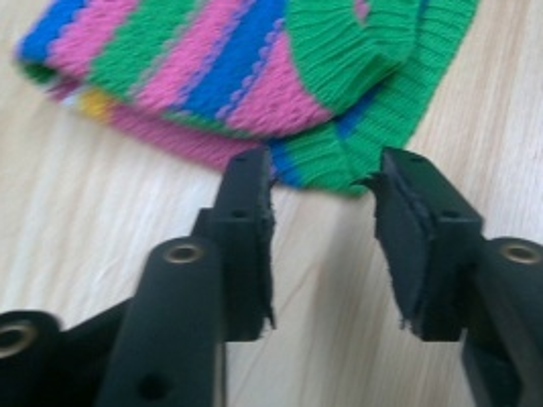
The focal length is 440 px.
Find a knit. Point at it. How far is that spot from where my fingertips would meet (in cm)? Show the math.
Where the fingertips would meet: pixel (332, 199), depth ≈ 11.2 cm
Knit: pixel (222, 49), depth ≈ 15.1 cm
Forward = object depth − fingertip depth = 15.1 − 11.2 = 3.9 cm
Right of the fingertips ≈ -3.4 cm
Down from the fingertips ≈ -5.0 cm
Straight-line distance = √(forward² + right² + down²) = √(3.9² + (-3.4)² + (-5.0)²) = 7.2 cm
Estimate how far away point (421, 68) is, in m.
0.146
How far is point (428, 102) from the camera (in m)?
0.142
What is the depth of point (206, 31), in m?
0.155
